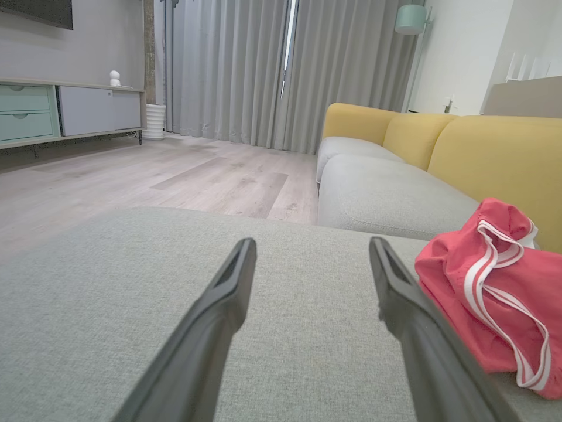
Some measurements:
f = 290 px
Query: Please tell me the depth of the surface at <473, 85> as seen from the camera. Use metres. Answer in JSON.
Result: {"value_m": 1.79}
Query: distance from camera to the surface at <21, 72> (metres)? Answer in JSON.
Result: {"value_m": 2.00}
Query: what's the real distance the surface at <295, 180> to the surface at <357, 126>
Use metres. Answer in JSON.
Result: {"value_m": 0.95}
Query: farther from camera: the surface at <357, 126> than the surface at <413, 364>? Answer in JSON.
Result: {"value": true}
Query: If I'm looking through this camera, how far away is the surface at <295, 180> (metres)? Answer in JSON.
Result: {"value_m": 2.32}
